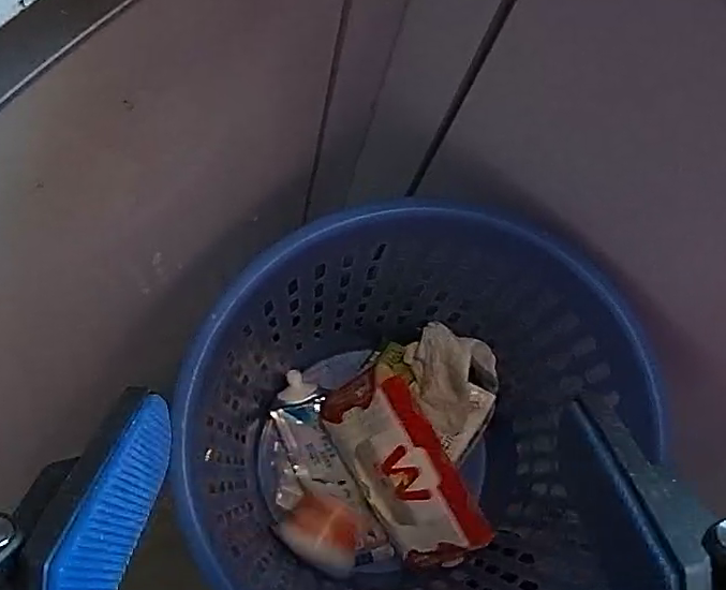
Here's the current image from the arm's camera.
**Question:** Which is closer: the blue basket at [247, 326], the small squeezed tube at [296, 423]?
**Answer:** The blue basket.

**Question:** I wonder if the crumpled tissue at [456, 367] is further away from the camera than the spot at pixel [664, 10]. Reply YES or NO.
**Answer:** YES.

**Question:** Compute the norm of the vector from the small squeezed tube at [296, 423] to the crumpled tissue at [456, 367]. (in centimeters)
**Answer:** Roughly 12.3 centimeters.

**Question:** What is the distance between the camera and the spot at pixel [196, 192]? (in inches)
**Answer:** Roughly 10.2 inches.

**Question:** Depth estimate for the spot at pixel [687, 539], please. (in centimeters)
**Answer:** Roughly 7.5 centimeters.

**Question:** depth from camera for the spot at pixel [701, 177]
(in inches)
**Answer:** Roughly 9.9 inches.

